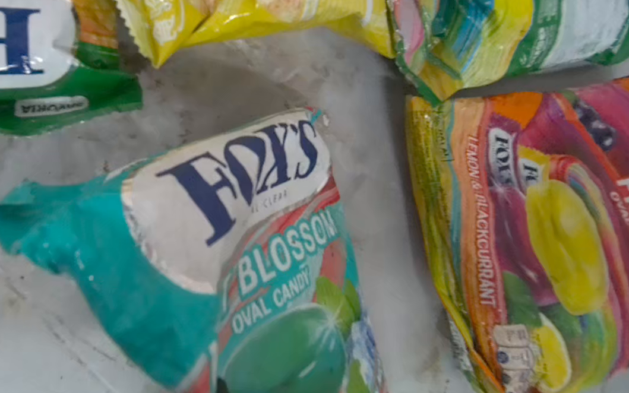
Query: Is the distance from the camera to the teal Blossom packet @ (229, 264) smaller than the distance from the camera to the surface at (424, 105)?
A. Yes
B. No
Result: A.
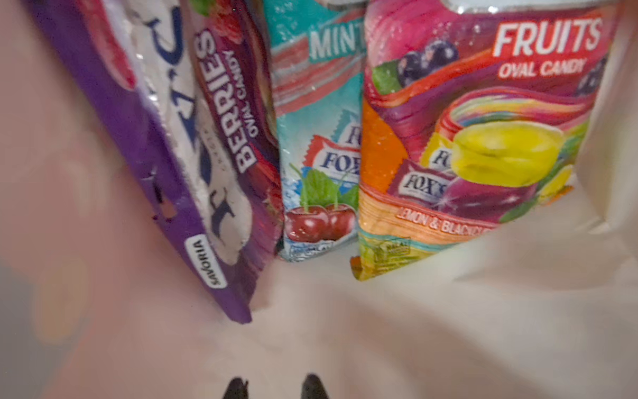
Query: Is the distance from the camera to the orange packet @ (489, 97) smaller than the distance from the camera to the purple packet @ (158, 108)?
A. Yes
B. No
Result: B.
